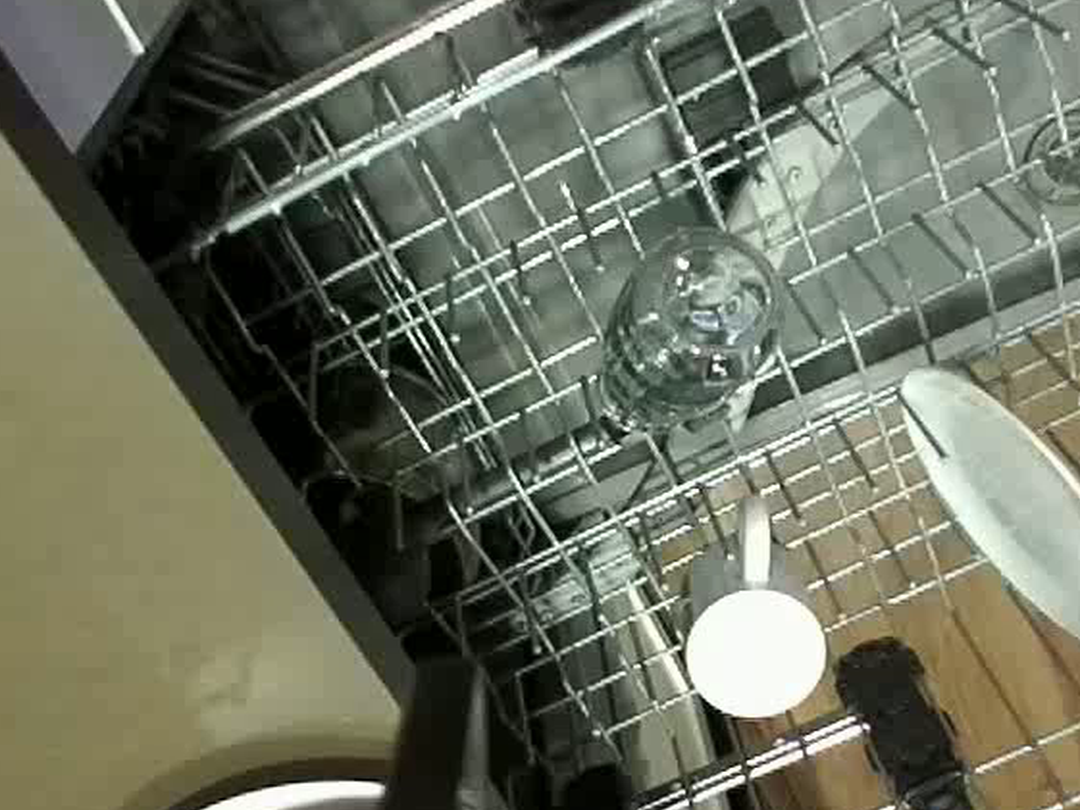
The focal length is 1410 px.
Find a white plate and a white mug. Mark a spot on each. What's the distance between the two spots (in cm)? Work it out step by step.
White plate: at (1015, 495), depth ~ 80.9 cm
White mug: at (759, 649), depth ~ 81.9 cm
Difference in the image plane ~ 17.0 cm
Depth difference = 81.9 - 80.9 = 1.0 cm
Distance = sqrt(difference in the image plane**2 + depth difference**2) = sqrt(17.0**2 + 1.0**2) = 17.0 cm
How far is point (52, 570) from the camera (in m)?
0.495
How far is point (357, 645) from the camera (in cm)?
53.0
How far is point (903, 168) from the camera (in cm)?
79.6
